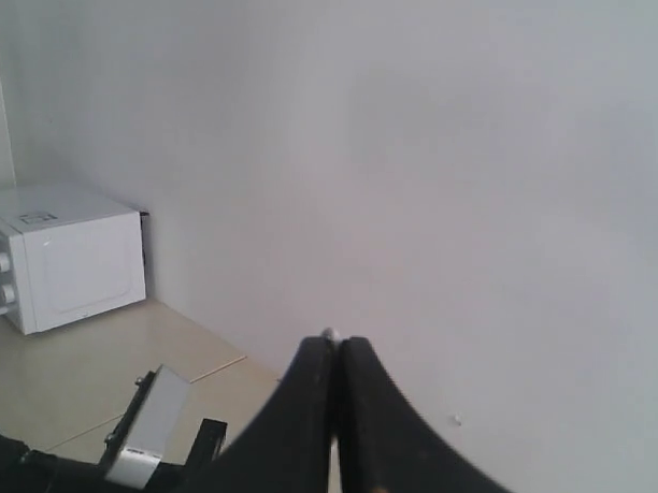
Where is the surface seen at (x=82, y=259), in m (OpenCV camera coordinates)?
(-0.593, 0.030, 1.288)

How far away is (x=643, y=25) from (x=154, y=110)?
100.7 centimetres

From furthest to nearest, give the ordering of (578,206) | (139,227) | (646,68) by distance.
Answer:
(139,227) > (578,206) > (646,68)

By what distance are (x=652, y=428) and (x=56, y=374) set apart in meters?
1.07

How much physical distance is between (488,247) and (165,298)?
0.98 metres

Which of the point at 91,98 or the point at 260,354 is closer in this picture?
the point at 260,354

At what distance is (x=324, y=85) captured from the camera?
843 mm

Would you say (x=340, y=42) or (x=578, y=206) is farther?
(x=340, y=42)

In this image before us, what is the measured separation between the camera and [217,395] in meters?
1.08

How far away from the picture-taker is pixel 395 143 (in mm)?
776

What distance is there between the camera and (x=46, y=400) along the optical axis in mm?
1051

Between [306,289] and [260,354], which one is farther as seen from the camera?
[260,354]

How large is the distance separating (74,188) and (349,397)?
1.67m

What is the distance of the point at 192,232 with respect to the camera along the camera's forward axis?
1.25 metres

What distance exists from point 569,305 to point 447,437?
31.9 cm

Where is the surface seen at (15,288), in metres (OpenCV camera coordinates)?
(-0.705, 0.094, 1.212)

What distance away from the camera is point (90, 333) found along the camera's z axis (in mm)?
1292

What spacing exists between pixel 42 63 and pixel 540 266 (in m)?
1.58

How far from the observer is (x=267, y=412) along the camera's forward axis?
85 millimetres

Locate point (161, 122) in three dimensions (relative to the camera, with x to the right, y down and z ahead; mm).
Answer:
(-385, -285, 1218)

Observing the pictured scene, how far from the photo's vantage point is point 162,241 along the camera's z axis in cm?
135.8

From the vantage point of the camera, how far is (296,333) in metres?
1.06

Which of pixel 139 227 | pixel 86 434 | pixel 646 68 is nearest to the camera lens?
pixel 646 68
